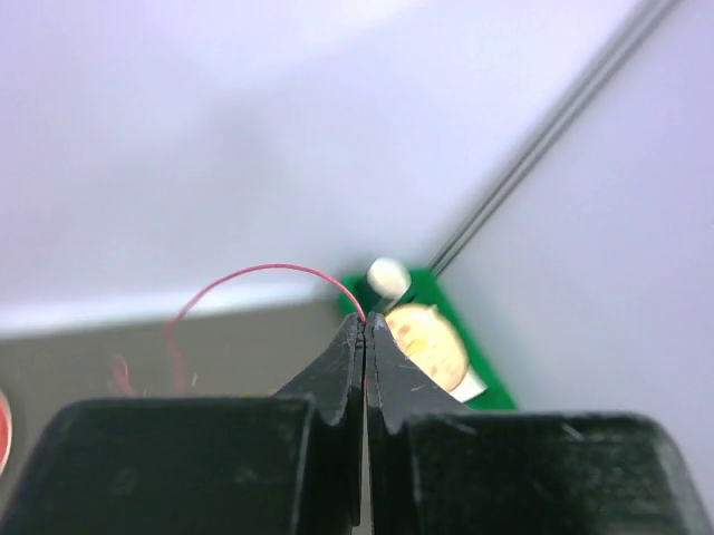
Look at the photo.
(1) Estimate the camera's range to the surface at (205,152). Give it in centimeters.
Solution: Approximately 53.9 cm.
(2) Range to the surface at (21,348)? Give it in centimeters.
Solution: Approximately 59.8 cm.
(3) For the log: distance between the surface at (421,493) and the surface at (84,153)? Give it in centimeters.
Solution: Approximately 56.1 cm.
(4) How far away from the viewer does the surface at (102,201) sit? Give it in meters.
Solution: Approximately 0.533 m.
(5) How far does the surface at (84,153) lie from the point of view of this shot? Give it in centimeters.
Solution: Approximately 47.5 cm.
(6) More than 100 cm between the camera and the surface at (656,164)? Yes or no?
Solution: No.
